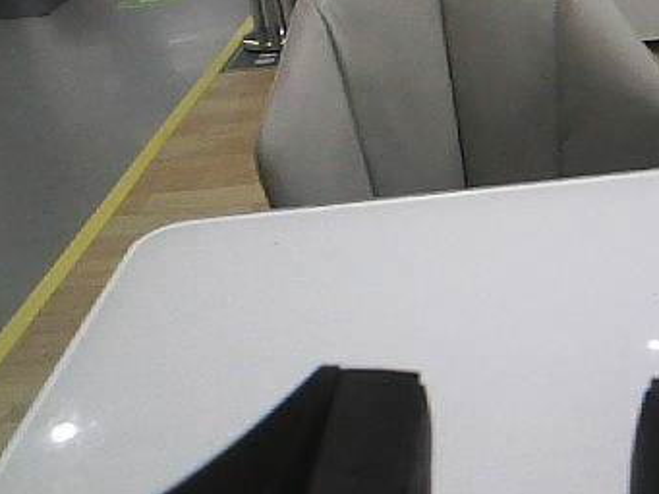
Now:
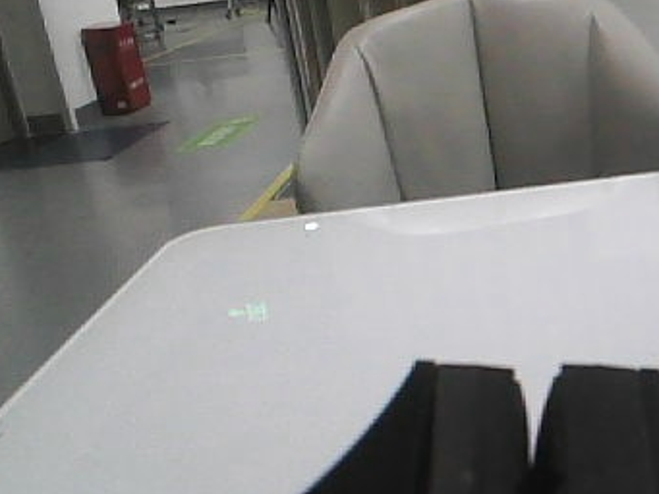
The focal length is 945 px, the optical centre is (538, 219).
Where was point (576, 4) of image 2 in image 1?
out of view
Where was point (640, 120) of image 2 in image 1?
[606, 91]
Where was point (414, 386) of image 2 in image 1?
on the gripper
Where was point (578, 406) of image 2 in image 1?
on the gripper
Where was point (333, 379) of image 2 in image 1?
hidden
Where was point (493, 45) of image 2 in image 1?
[458, 3]
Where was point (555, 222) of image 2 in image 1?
[522, 241]
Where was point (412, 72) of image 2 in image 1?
[375, 32]
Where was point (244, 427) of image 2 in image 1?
out of view
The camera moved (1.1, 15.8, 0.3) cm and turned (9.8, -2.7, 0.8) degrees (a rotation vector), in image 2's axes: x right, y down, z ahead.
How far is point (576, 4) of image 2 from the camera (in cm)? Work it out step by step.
Same point in image 1: out of view, so can't triangulate
Estimated depth: about 118.9 cm
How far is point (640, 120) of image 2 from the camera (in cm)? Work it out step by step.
Same point in image 1: (606, 91)
Lens distortion: small
With the camera's turn undone = (606, 91) rotated by (-9.8, 2.7, -0.8) degrees = (650, 252)
Disparity in y = 252 - 120 = 132 px
Pixels from centre = 252 - 219 = 33 px
Depth = (focal length * move down - pixels from centre * move ahead) / disparity = (945 * 15.8 - 33 * 0.3) / 132 = (14931 - 9.9) / 132 = 14921.1 / 132 = 113.0 cm
